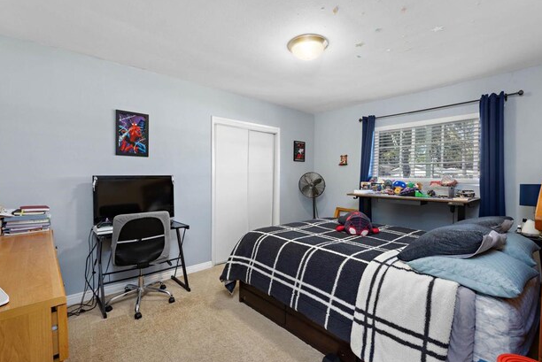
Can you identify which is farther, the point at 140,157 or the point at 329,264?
the point at 140,157

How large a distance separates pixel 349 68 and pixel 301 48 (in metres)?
0.86

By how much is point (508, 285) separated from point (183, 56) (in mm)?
2916

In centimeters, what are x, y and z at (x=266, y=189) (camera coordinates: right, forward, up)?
(-8, 435, -14)

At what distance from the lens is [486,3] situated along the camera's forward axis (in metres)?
1.74

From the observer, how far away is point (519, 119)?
285 cm

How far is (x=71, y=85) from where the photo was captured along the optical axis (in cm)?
251

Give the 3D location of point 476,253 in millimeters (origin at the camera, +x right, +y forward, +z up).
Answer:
(1141, 1480, -404)

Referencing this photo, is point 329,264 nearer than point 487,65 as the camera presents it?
Yes

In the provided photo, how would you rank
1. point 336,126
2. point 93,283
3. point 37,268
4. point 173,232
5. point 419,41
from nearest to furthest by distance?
point 37,268
point 419,41
point 93,283
point 173,232
point 336,126

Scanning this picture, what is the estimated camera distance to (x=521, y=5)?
1.76 m

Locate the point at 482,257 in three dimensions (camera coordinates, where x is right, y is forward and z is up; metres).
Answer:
(1.19, 1.49, -0.43)

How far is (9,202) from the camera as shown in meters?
2.25

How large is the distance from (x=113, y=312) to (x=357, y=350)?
2.15 meters

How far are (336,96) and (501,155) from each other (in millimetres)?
2040

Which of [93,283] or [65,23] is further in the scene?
[93,283]

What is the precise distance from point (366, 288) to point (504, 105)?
280 centimetres

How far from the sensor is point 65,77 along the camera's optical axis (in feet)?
8.12

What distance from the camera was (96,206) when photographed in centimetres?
258

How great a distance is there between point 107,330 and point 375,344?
6.70 feet

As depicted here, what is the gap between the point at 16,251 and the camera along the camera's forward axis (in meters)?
1.56

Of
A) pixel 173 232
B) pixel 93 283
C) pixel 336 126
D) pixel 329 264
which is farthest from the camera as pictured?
pixel 336 126

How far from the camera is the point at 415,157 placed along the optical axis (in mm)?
3690
